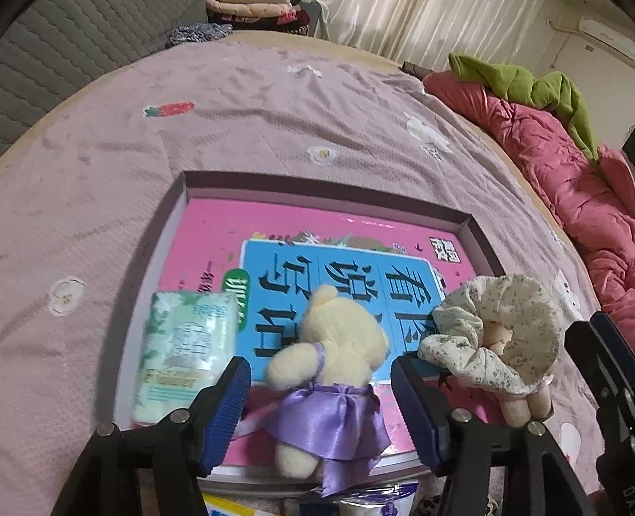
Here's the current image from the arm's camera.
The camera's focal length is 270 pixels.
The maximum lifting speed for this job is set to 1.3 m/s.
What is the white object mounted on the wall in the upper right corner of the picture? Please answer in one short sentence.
It appears to be a wall-mounted air conditioner.
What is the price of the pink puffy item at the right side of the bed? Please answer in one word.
Unknown.
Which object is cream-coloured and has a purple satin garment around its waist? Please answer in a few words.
A plush teddy bear.
In this image, which is closer: the purple skirt near (x=332, y=419) or the shallow box near (x=183, y=187)?
The purple skirt.
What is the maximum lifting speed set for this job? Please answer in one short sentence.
The maximum lifting speed is set to 1.3 m/s.
